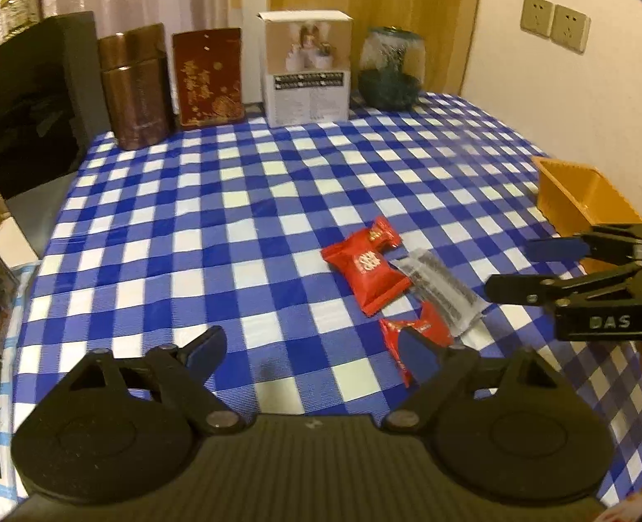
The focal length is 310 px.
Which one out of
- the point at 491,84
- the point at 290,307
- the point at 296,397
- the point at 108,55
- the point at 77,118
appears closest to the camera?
the point at 296,397

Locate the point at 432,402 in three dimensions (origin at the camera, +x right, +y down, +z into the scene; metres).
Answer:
(0.027, 0.034, 0.066)

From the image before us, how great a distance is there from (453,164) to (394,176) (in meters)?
0.117

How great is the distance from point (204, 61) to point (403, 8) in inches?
17.10

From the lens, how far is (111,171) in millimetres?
360

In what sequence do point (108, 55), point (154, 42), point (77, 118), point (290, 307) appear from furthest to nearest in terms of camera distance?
point (77, 118) → point (154, 42) → point (108, 55) → point (290, 307)

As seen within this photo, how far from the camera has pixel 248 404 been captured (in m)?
0.185

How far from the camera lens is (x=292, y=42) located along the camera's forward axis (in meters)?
0.365

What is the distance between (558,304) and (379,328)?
0.455 ft

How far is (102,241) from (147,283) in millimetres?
94

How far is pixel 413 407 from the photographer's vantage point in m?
0.065

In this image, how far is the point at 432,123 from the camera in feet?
1.704

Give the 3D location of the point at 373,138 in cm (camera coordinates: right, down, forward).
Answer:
(8.2, -19.1, 45.1)

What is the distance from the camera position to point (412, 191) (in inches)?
14.18

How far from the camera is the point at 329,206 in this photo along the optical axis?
0.331 meters

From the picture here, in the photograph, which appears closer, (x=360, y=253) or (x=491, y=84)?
(x=360, y=253)

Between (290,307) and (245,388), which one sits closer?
(245,388)

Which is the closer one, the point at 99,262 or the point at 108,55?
the point at 99,262

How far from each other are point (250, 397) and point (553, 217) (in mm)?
419

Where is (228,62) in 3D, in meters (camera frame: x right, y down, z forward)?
(-0.139, -0.301, 0.384)

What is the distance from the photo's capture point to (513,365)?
76 millimetres

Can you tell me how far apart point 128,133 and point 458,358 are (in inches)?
20.02

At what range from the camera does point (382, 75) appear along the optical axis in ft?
1.592
